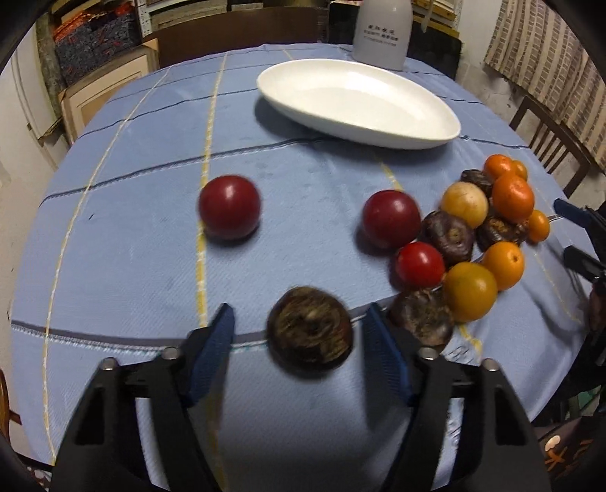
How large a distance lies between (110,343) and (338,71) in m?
0.439

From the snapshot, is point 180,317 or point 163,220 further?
point 163,220

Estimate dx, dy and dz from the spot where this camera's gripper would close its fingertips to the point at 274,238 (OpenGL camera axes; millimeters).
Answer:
(-16, 41, -19)

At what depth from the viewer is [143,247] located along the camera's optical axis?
14.2cm

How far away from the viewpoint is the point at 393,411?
0.303 feet

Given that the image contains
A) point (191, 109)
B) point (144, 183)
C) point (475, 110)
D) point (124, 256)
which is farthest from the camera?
point (475, 110)

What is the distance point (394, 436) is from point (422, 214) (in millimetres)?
156

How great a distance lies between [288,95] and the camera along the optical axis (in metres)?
0.243

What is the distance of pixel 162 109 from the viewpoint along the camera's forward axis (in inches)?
10.33

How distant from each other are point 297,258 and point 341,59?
21.57 inches

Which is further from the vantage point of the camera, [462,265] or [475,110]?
[475,110]

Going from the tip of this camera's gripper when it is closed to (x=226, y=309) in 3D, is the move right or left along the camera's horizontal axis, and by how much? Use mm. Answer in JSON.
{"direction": "left", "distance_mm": 36}

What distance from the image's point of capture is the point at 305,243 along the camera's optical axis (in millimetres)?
148

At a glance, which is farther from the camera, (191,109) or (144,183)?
(191,109)

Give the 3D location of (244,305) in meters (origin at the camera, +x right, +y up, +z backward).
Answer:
(-0.031, -0.032, -0.126)

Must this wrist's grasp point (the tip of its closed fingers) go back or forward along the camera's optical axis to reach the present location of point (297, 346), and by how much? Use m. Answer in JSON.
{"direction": "back", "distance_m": 0.037}

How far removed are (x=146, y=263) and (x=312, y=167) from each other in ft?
0.489

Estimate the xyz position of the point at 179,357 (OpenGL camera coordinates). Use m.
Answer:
(-0.044, -0.040, -0.071)

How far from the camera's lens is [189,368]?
2.68 inches

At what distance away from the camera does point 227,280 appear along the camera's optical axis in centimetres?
13.3

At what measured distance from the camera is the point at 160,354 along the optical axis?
0.233ft

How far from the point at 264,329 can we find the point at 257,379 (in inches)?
1.10

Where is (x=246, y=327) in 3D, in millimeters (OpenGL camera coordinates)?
(-29, -43, -119)

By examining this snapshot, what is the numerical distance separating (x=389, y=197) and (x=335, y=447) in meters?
0.140

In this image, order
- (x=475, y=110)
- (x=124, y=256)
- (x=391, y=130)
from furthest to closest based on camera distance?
(x=475, y=110)
(x=391, y=130)
(x=124, y=256)

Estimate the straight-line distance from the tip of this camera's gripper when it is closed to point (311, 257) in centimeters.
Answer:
3.3

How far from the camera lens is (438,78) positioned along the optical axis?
414 millimetres
